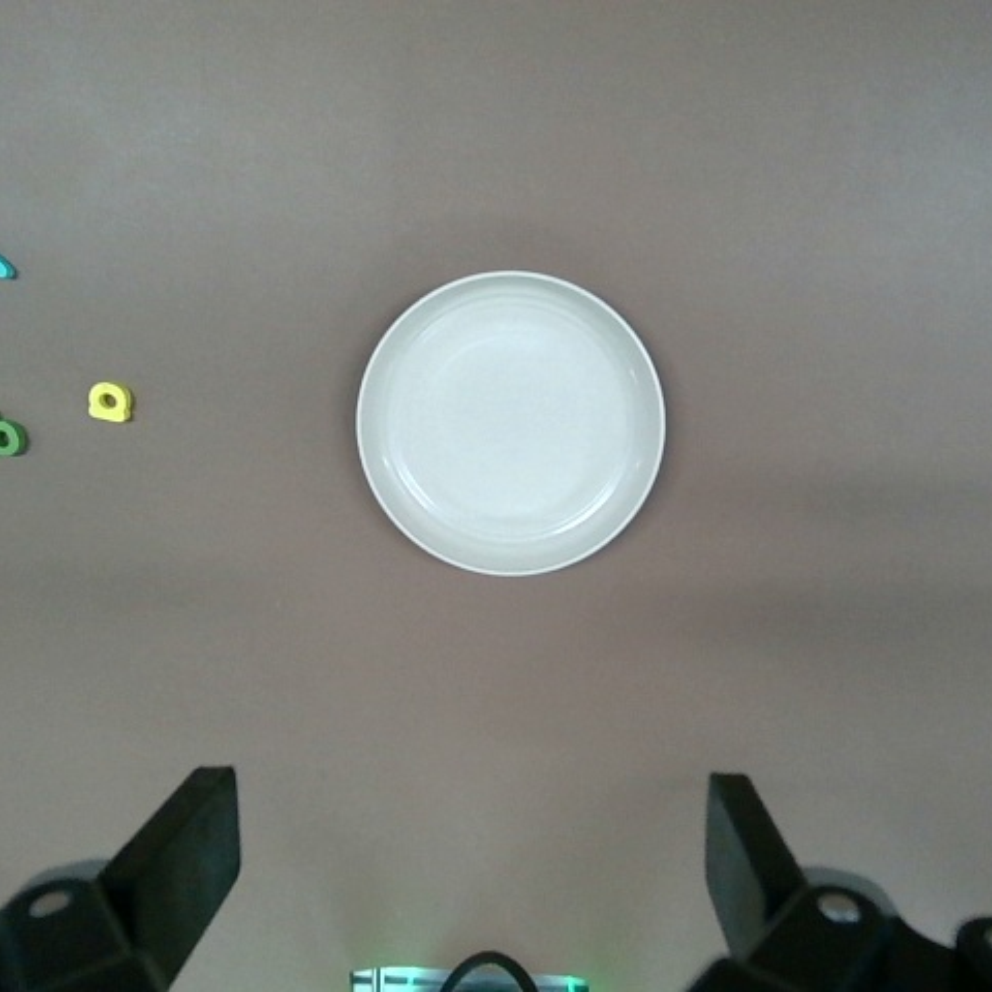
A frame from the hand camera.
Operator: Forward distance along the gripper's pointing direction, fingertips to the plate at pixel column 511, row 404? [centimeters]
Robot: 37.8 centimeters or so.
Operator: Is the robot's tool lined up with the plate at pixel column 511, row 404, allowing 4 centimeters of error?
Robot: No
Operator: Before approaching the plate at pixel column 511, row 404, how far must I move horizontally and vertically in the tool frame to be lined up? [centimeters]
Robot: Go 0.1 centimeters right and 8.0 centimeters up.
